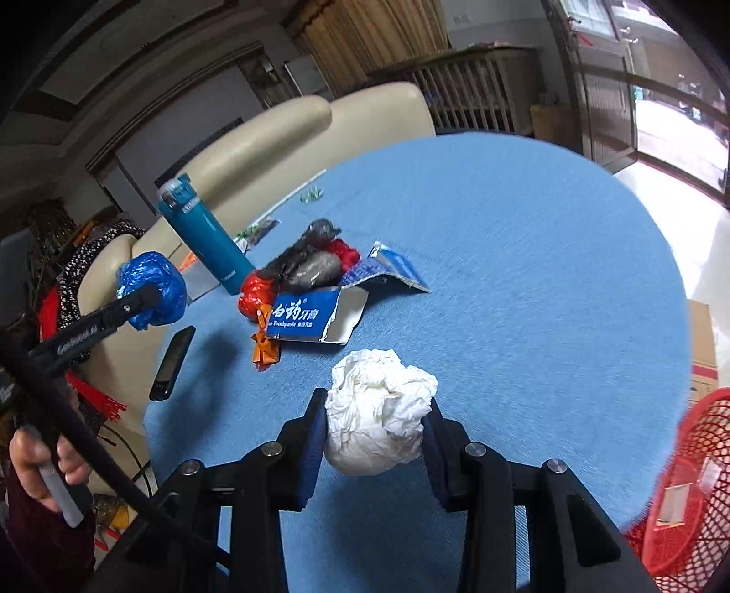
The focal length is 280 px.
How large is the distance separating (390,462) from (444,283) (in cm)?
20.3

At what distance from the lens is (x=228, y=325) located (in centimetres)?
38.8

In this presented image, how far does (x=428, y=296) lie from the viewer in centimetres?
26.6

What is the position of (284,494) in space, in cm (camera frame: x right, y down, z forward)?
(-2.2, 4.5, 6.1)

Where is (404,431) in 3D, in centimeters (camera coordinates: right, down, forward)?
(1.3, 4.0, 9.6)

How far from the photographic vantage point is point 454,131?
6.130ft

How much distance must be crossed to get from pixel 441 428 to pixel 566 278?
21.5 cm

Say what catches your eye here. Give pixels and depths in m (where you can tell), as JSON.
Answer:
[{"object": "orange wrapper", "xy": [265, 347], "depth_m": 0.279}, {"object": "red basket", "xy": [693, 479]}, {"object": "toothpaste box", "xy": [315, 315], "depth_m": 0.251}]

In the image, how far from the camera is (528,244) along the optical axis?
0.256 metres

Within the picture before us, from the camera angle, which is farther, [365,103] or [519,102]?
[519,102]

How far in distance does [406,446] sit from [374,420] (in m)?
0.016

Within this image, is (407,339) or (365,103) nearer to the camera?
(407,339)

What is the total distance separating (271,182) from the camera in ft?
2.267

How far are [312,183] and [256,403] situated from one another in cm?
61.4

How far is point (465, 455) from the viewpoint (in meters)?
0.072

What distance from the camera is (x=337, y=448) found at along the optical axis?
0.102 m

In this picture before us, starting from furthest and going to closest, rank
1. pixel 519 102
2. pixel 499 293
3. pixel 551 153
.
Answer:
pixel 519 102, pixel 551 153, pixel 499 293

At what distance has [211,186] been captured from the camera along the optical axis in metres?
0.597
